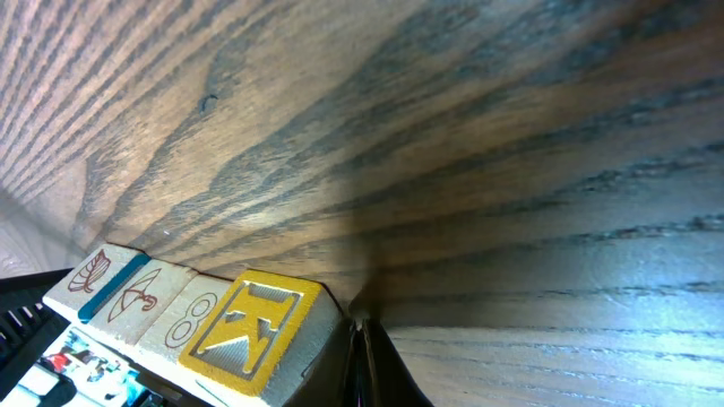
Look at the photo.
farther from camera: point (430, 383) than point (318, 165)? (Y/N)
Y

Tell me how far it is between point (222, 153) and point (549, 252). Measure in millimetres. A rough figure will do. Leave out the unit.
61

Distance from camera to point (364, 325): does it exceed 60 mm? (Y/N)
Y

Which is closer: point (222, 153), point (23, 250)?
point (222, 153)

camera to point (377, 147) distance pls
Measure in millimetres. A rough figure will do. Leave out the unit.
54

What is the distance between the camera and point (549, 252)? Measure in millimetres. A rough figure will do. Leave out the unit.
54

